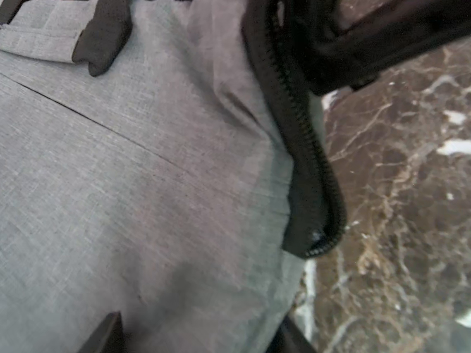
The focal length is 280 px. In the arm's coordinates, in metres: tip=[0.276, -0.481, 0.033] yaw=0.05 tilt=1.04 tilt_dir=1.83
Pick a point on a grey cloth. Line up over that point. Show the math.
Grey cloth: at (44, 197)
Where the gripper would land: (216, 330)
Offset right in the image: about -0.064 m
Offset up in the image: about 0.047 m
Image right, in the arm's axes = (cos(yaw), sin(yaw)) = (cos(0.05), sin(0.05)) = (0.999, 0.050)
Image up, in the arm's axes = (-sin(yaw), cos(yaw)) = (-0.050, 0.999)
Move = offset right * image right + offset up * image up = -0.064 * (0.999, 0.050) + 0.047 * (-0.050, 0.999) = (-0.066, 0.044) m
New position = tip + move = (0.276, -0.481) + (-0.066, 0.044) = (0.210, -0.437) m
Length of the move = sqrt((-0.066)^2 + 0.044^2) = 0.079 m
Lined up to begin with (within 0.02 m)? 0.079 >= 0.02, so no
